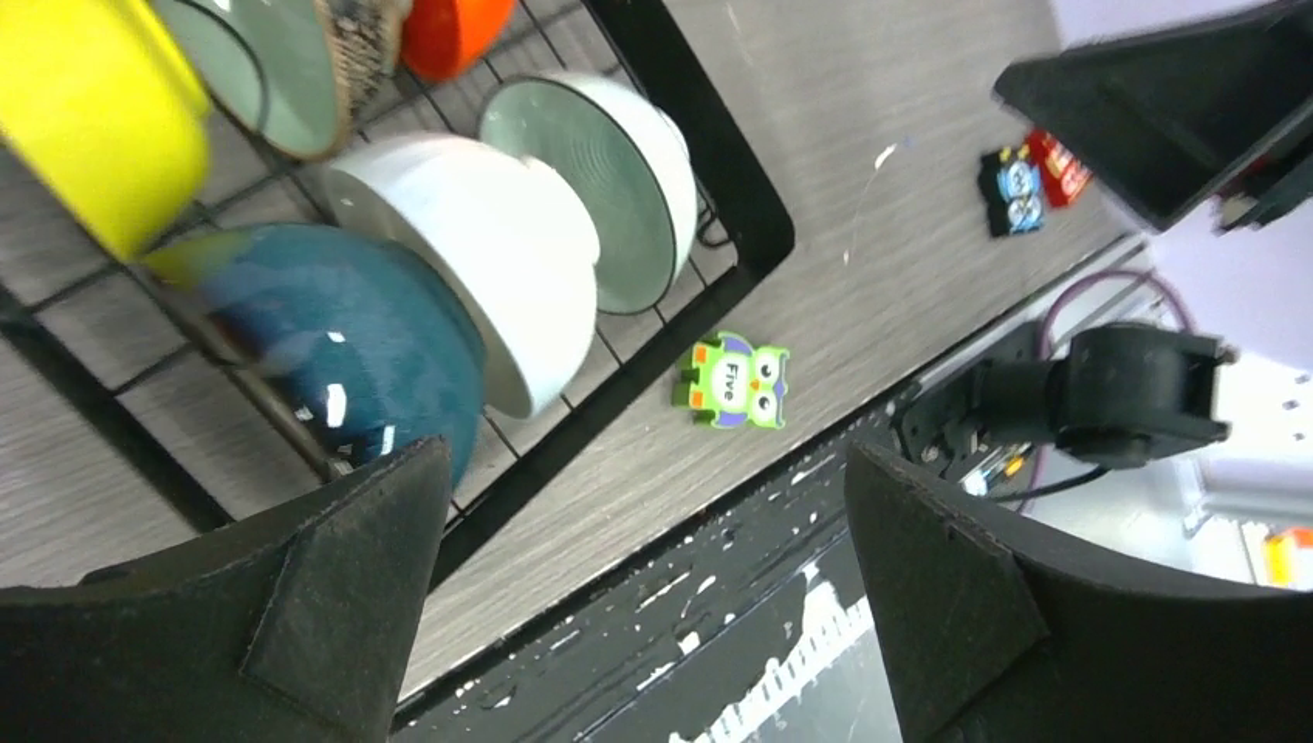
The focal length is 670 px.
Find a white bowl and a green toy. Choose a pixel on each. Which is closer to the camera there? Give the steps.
White bowl: at (476, 208), depth ≈ 21.1 cm
Green toy: at (731, 387), depth ≈ 38.3 cm
Comparison: 21.1 < 38.3
Closer: white bowl
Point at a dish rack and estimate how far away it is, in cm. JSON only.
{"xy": [89, 328], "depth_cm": 25.5}
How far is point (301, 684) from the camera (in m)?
0.087
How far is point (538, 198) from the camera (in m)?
0.234
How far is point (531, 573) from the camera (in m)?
0.339
